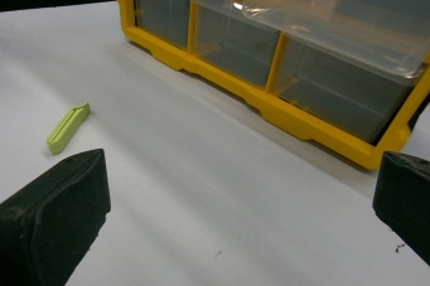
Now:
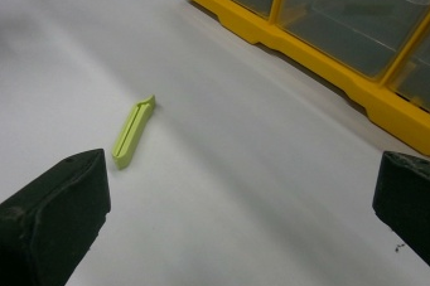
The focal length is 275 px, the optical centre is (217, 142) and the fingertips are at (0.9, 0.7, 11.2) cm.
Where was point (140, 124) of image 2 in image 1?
[74, 121]
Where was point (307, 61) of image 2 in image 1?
[216, 79]
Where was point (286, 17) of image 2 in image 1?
[202, 49]
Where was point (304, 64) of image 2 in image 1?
[215, 82]
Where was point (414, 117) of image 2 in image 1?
[292, 114]
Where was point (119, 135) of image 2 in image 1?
[54, 128]
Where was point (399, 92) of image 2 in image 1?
[281, 96]
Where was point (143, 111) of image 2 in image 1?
[77, 113]
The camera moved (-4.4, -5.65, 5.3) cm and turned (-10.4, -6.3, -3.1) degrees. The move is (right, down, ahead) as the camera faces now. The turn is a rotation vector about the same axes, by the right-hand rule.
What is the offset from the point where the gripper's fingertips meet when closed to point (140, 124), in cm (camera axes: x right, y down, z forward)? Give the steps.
Same point in image 1: (74, 121)
Lens distortion: small
Corrected for the turn = (74, 121) rotated by (10.4, 6.3, 3.1) degrees = (109, 65)
Parallax in y = 65 - 124 = -59 px
Pixels from centre = 65 - 142 = -77 px
Depth = (focal length * move down - pixels from centre * move ahead) / parallax = (275 * (-5.65) - (-77) * 5.3) / (-59) = (-1553.75 - (-408.1)) / (-59) = -1145.65 / (-59) = 19.4 cm
Right of the camera = (x - centre x) * depth / focal length = (140 - 217) * 19.4 / 275 = -5.4 cm
Down from the camera = (y - centre y) * depth / focal length = (124 - 142) * 19.4 / 275 = -1.3 cm
From the fingertips = (right, down, depth) - fingertips = (-5.4, -1.3, 19.4) - (0.9, 0.7, 11.2) = (-6.3, -2.0, 8.2) cm
Would the fingertips close on that exact spot? no
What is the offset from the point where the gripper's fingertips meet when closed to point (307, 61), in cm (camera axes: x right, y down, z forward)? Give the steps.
Same point in image 1: (216, 79)
Lens distortion: small
Corrected for the turn = (216, 79) rotated by (10.4, 6.3, 3.1) degrees = (252, 24)
Parallax in x = 252 - 307 = -55 px
Pixels from centre = 252 - 217 = 35 px
Depth = (focal length * move right - pixels from centre * move ahead) / parallax = (275 * (-4.4) - 35 * 5.3) / (-55) = (-1210 - 185.5) / (-55) = -1395.5 / (-55) = 25.4 cm
Right of the camera = (x - centre x) * depth / focal length = (307 - 217) * 25.4 / 275 = 8.3 cm
Down from the camera = (y - centre y) * depth / focal length = (61 - 142) * 25.4 / 275 = -7.5 cm
From the fingertips = (right, down, depth) - fingertips = (8.3, -7.5, 25.4) - (0.9, 0.7, 11.2) = (7.4, -8.2, 14.2) cm
Would the fingertips close on that exact spot? no
